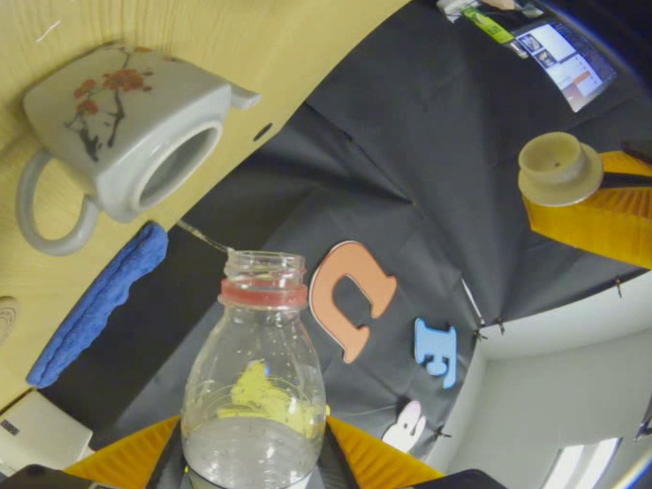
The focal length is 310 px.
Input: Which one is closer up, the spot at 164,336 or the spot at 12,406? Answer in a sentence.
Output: Pretty sure it's the spot at 12,406.
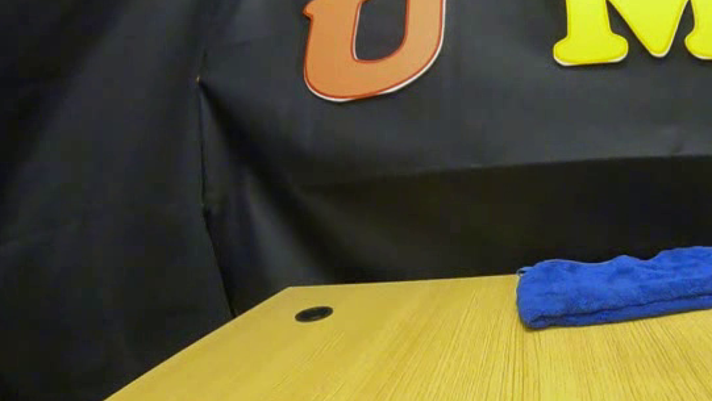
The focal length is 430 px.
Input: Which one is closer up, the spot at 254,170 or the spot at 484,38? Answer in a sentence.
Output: Pretty sure it's the spot at 484,38.
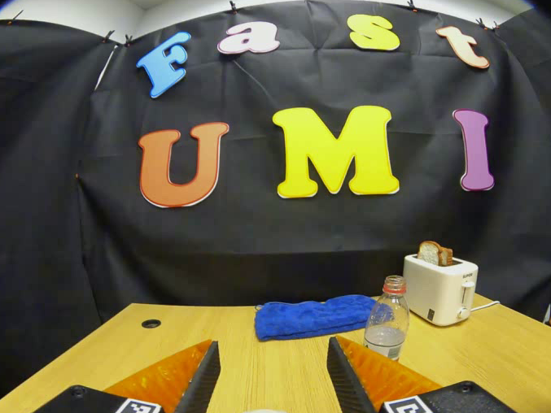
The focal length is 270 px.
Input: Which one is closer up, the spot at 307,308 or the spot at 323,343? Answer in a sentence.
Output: Pretty sure it's the spot at 323,343.
